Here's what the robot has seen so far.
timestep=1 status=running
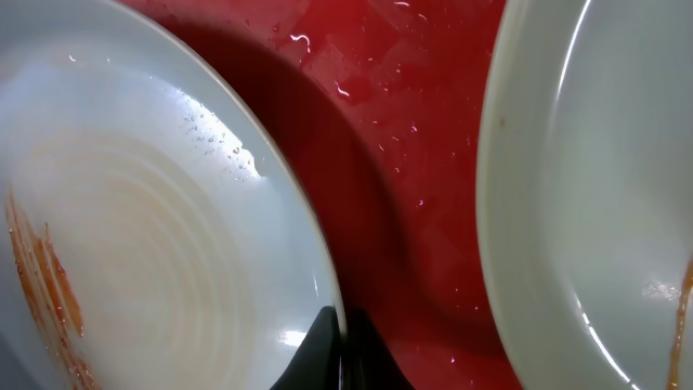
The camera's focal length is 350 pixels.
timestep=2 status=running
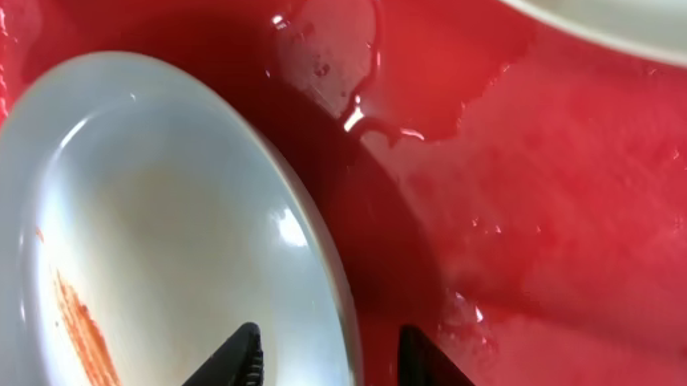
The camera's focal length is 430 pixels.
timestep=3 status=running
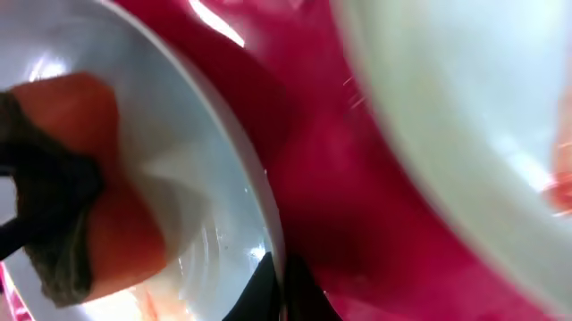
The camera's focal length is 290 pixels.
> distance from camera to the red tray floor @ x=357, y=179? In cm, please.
Around 8.2cm.
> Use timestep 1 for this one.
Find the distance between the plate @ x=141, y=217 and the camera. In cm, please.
Around 11.0cm.
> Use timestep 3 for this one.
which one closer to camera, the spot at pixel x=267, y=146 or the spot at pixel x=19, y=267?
The spot at pixel x=267, y=146.
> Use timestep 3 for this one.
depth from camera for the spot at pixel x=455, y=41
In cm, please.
Around 6.5cm.
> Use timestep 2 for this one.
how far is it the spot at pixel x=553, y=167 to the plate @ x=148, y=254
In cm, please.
Around 13.0cm.
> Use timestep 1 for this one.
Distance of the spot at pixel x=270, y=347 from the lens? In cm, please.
Around 10.8cm.
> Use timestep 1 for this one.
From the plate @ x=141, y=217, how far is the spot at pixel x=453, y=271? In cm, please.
Around 9.5cm.
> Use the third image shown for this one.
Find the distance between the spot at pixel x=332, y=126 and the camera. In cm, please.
Around 8.2cm.
